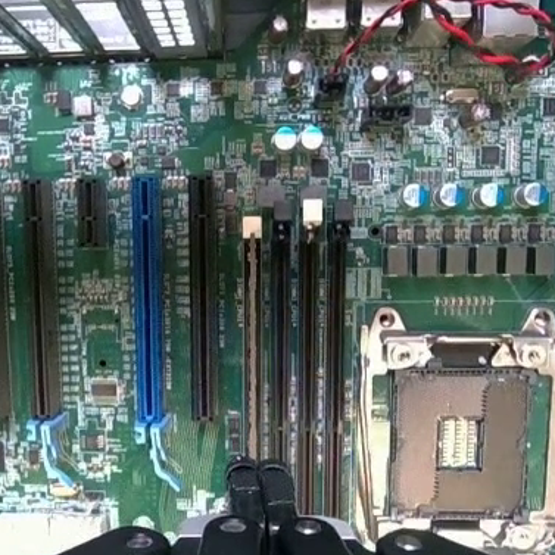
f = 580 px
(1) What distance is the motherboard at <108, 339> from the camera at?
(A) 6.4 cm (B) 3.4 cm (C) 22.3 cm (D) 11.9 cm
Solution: C
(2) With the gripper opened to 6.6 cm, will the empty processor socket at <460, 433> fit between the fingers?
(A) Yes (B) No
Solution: A
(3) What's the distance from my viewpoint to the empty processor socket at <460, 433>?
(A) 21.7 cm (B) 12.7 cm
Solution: A
